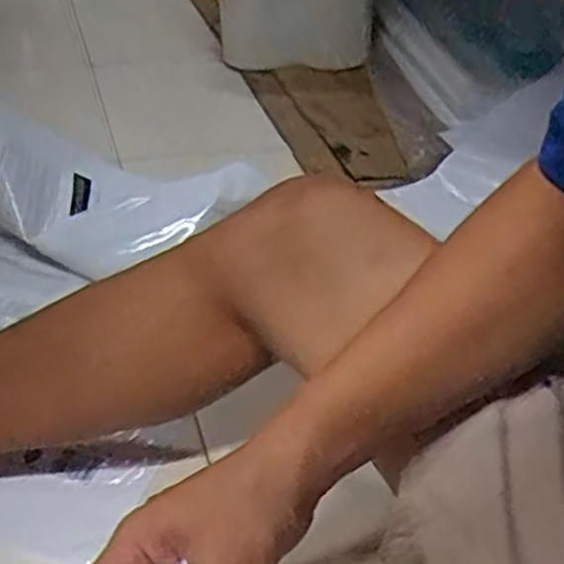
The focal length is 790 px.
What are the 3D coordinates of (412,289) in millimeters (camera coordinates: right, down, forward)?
(67, 4, 406)

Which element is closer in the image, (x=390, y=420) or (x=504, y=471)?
(x=390, y=420)

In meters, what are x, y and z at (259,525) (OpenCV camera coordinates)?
(-0.010, 0.107, 0.343)

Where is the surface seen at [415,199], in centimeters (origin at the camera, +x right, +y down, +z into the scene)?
(15.3, -9.4, 91.8)

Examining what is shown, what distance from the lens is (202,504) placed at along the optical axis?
354 mm

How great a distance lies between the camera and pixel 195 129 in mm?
1410

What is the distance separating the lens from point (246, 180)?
797mm

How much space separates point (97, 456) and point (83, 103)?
3.256 feet

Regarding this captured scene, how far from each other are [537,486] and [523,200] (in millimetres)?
149

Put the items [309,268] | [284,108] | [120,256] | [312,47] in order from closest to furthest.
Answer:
[309,268], [120,256], [284,108], [312,47]

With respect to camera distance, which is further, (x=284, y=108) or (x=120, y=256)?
(x=284, y=108)

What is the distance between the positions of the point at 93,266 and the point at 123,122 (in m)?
0.58

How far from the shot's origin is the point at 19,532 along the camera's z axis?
516 mm

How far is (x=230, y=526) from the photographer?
13.51 inches

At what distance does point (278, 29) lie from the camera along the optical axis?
1249 mm

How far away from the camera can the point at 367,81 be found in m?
1.21

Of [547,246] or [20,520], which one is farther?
[20,520]

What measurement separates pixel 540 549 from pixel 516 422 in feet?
0.22

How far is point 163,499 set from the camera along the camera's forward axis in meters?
0.36

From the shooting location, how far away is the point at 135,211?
2.571 ft

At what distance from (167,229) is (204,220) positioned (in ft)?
0.12

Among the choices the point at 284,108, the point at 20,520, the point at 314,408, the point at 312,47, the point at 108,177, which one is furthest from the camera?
the point at 312,47

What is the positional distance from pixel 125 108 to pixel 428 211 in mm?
589
